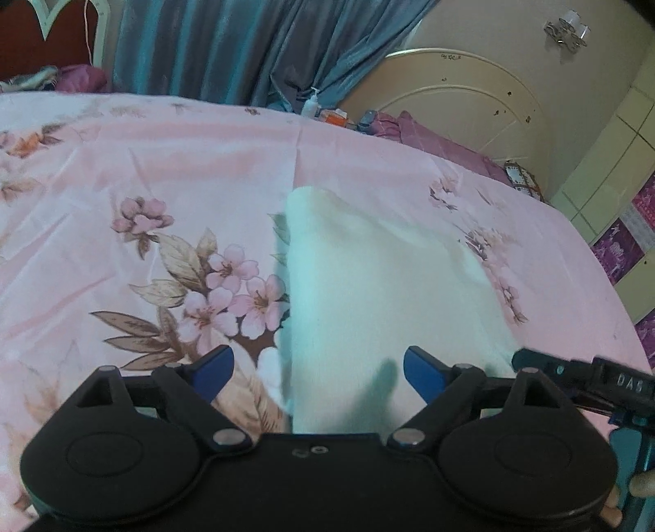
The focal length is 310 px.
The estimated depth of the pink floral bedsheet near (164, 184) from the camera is 9.2 inches.
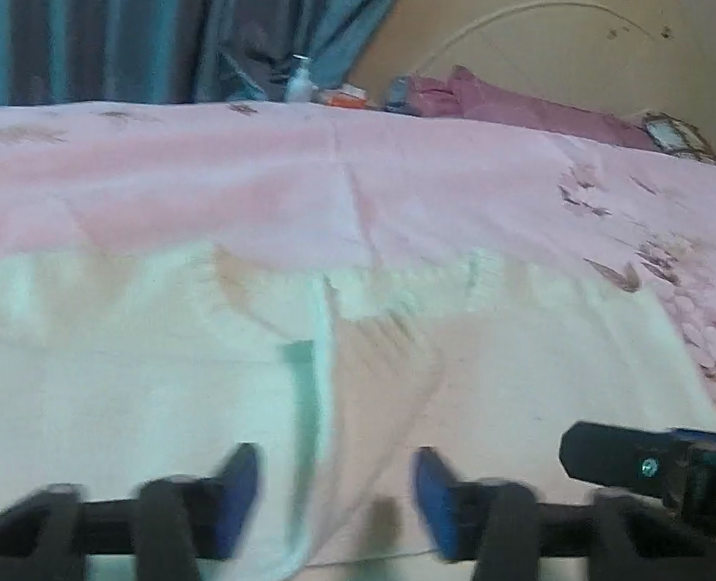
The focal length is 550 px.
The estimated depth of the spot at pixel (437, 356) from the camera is 9.5 inches.
